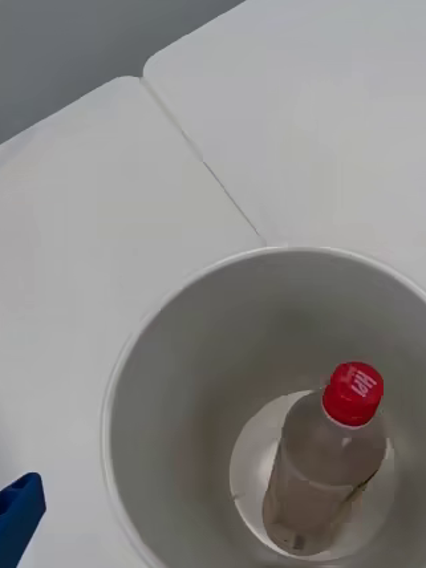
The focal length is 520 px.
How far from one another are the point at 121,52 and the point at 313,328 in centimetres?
95.2

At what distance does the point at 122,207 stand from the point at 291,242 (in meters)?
0.214

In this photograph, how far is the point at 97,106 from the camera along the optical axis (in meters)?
0.740

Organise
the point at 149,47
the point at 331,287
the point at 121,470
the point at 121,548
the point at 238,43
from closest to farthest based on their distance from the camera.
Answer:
the point at 121,470 < the point at 331,287 < the point at 121,548 < the point at 238,43 < the point at 149,47

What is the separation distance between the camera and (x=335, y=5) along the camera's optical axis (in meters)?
0.741

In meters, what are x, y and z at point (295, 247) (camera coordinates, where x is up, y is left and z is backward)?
(0.021, -0.049, -0.313)

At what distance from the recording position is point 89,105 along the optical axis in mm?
745

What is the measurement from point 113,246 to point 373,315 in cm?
37.0

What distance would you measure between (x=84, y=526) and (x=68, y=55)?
3.078ft

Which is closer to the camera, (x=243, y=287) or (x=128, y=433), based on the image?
(x=128, y=433)

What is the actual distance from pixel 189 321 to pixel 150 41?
0.979 m

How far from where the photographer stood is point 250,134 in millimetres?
659

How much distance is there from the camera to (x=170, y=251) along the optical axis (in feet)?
1.995

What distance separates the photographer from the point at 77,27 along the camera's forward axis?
1074 mm

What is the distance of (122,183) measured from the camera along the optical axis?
2.195 feet

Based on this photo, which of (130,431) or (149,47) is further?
(149,47)

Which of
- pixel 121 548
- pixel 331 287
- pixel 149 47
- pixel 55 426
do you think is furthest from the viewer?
pixel 149 47

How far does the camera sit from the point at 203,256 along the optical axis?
1.947 ft

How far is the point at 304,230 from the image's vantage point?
1.904 feet

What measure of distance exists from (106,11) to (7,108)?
0.277m

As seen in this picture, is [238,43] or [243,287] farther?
[238,43]

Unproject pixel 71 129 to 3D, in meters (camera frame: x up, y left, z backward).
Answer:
(0.206, 0.190, -0.732)

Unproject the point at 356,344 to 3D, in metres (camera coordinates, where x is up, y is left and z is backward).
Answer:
(-0.046, -0.108, -0.386)
